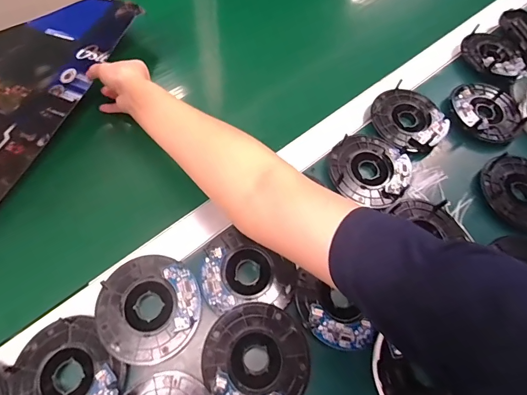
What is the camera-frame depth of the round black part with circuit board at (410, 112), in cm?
50.8
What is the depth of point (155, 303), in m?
0.366
